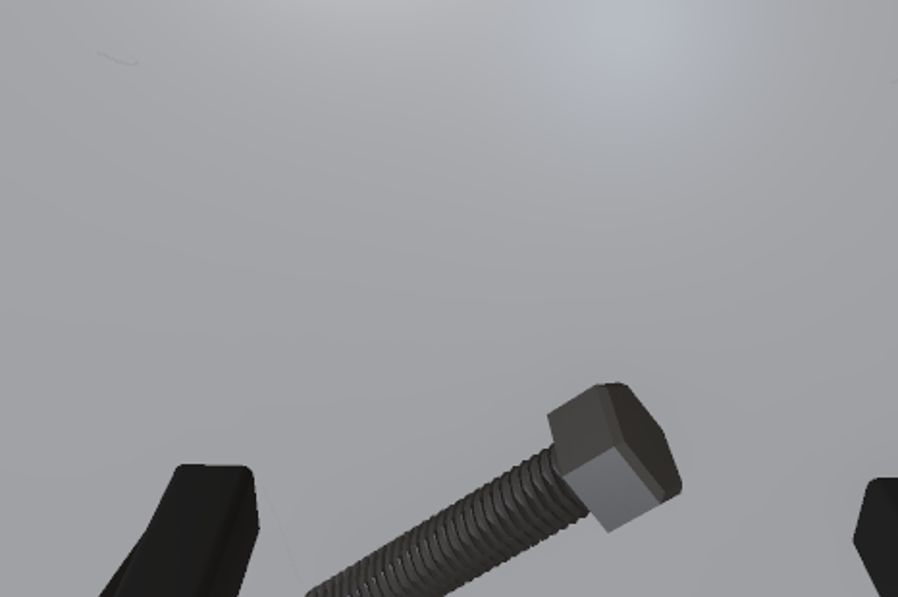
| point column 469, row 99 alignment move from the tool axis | left by 0 inches; up by 2 inches |
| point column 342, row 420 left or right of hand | left |
